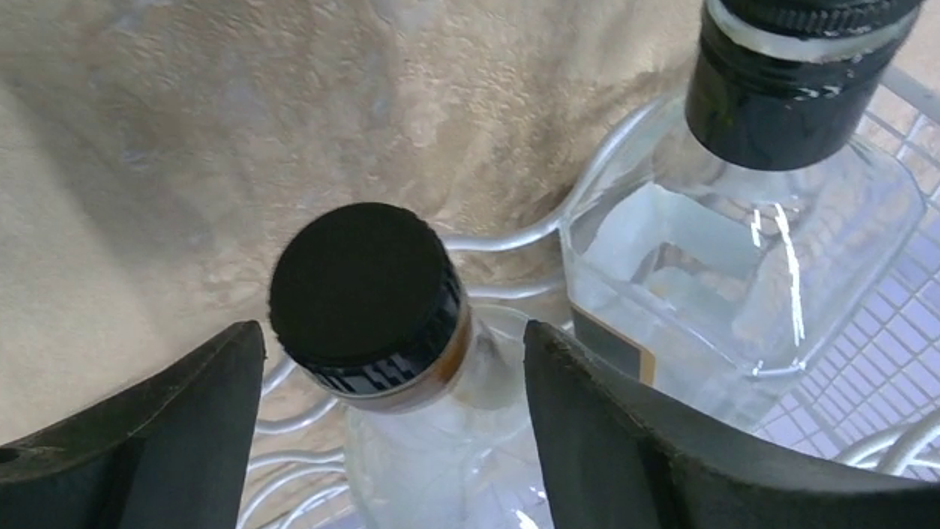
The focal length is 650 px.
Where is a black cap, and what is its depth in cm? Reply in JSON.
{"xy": [365, 283], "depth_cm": 9.6}
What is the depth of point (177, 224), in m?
0.151
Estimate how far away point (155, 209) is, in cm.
14.5
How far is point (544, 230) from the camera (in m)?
0.206
